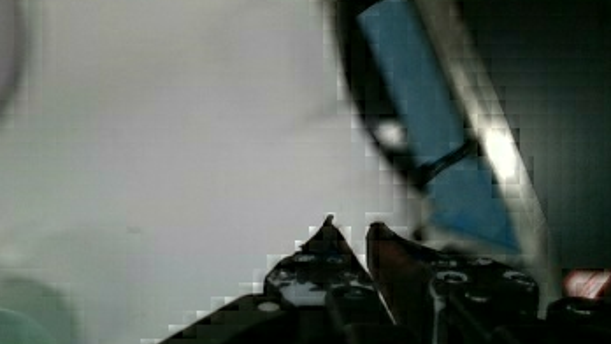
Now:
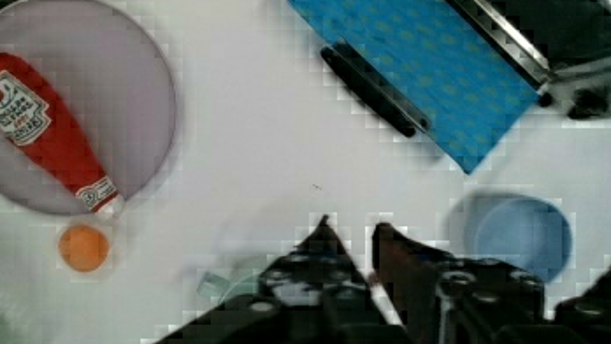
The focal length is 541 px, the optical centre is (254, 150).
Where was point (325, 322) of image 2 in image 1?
on the gripper
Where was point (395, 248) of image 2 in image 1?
on the gripper
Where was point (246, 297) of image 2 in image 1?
on the gripper
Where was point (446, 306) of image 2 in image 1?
on the gripper
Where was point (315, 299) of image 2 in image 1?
on the gripper
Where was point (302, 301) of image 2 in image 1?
on the gripper
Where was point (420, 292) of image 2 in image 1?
on the gripper
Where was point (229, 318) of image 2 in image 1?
on the gripper
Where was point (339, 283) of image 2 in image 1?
on the gripper
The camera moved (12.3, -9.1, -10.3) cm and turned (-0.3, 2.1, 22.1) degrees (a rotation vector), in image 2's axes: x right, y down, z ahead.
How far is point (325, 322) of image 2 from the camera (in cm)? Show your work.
Same point in image 1: it moves with the camera, so can't triangulate
Estimated depth ≈ 9.9 cm
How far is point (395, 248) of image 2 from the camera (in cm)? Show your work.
Same point in image 1: it moves with the camera, so can't triangulate
Estimated depth ≈ 15.3 cm
